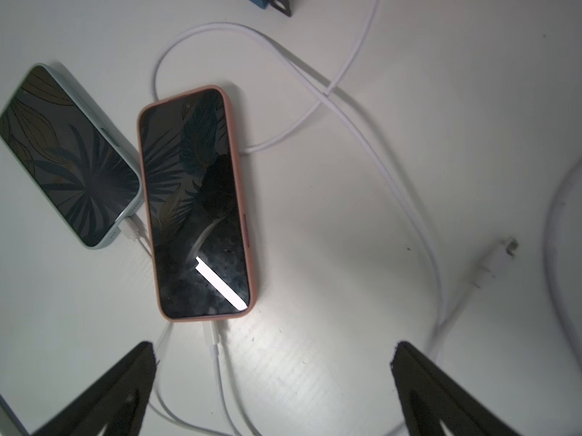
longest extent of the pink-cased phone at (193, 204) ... 6.0 inches.
